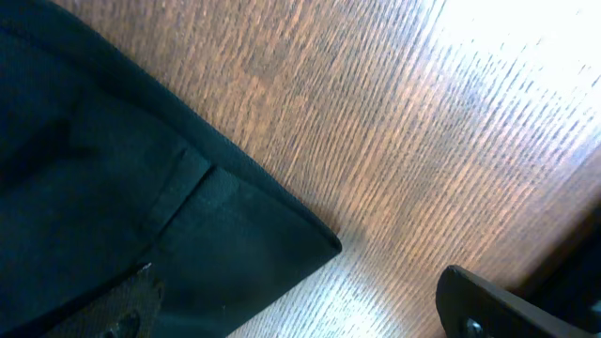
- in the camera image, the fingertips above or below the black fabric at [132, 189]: below
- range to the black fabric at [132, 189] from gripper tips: 7.5 cm
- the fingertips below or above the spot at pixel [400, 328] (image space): above
